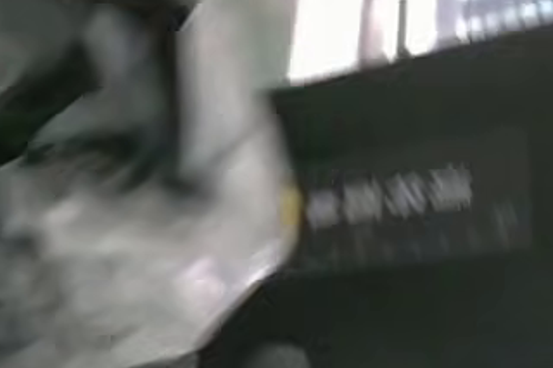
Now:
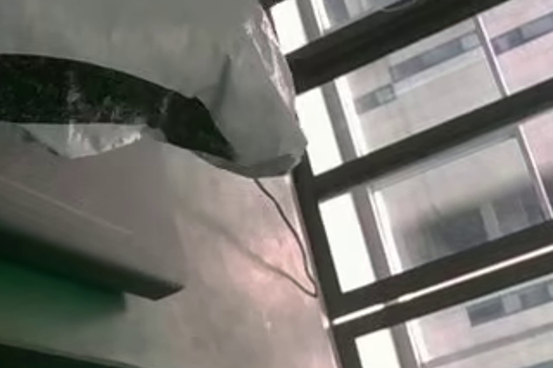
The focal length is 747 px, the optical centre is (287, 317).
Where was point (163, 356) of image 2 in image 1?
out of view
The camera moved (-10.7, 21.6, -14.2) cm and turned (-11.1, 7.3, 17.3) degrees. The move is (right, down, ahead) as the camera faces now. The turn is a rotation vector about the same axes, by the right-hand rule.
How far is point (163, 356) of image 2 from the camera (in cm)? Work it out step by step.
Same point in image 1: out of view, so can't triangulate
Depth: about 45.4 cm
